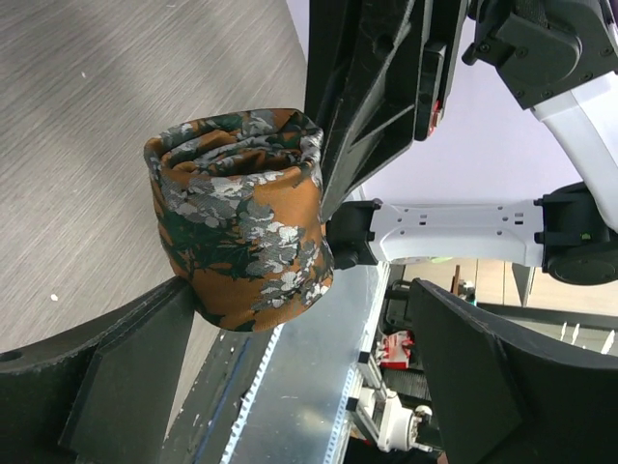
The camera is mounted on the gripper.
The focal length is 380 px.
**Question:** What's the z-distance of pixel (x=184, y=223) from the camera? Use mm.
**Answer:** It's roughly 119 millimeters from the lens.

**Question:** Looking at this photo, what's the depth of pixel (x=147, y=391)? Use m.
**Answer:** It's 0.101 meters away.

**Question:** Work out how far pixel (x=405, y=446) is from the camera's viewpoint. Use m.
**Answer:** 1.022 meters or so.

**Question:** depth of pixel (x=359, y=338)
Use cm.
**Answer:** 91.4 centimeters, roughly.

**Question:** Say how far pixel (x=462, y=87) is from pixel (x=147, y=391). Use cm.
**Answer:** I get 65.8 centimeters.

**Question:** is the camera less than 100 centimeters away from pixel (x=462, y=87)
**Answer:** Yep

